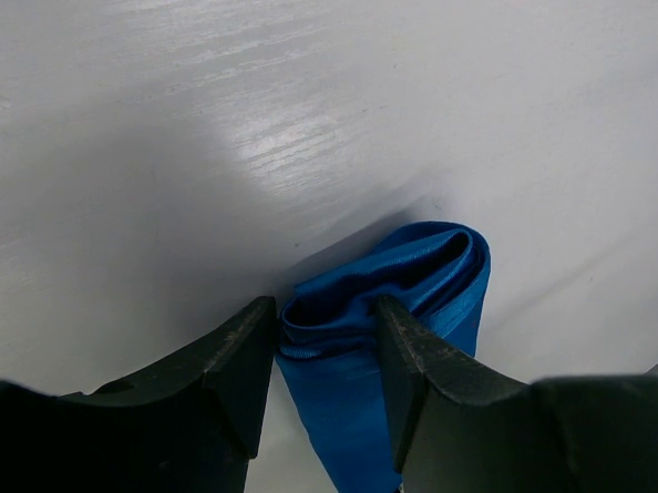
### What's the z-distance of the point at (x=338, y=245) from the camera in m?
approx. 0.154 meters

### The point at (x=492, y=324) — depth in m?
approx. 0.239 meters

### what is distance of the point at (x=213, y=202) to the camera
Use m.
approx. 0.122 meters

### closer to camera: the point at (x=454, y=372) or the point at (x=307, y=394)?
the point at (x=454, y=372)

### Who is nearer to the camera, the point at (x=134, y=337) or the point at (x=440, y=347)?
the point at (x=440, y=347)

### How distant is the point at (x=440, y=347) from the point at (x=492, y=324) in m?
approx. 0.161 meters

